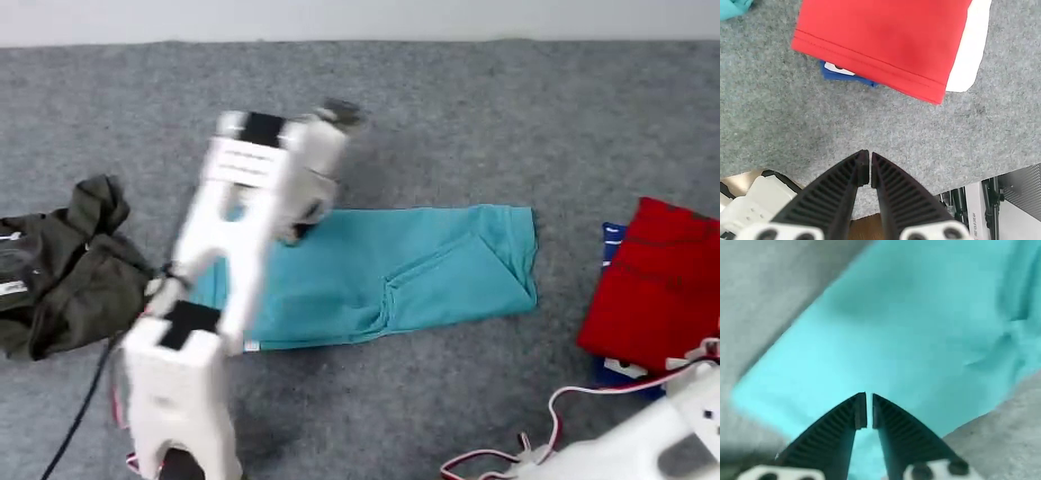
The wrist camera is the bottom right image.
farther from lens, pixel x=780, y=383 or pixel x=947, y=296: pixel x=780, y=383
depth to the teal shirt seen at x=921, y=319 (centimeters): 16.3
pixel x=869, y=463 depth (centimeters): 21.8
